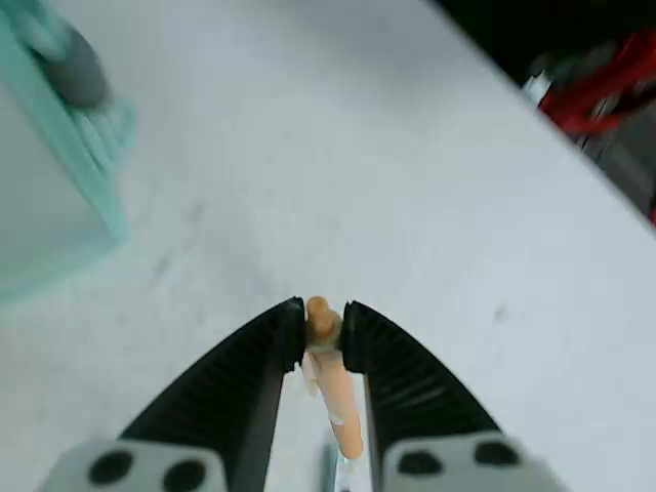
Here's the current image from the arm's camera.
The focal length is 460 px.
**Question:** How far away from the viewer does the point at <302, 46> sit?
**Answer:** Around 14.5 inches.

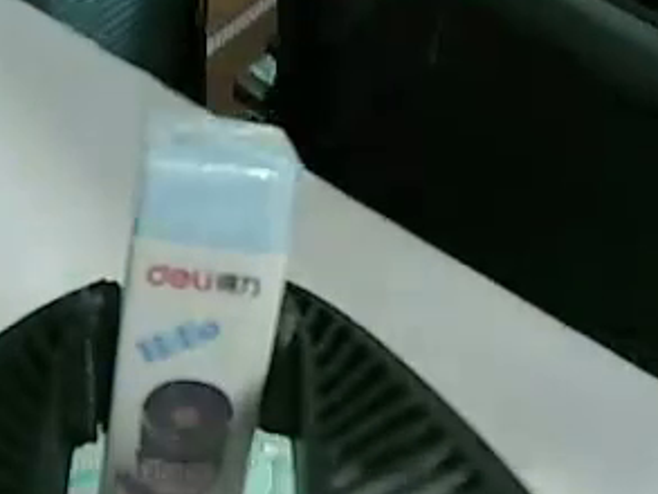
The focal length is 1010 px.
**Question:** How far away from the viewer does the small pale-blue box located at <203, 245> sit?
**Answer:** Around 4.7 inches.

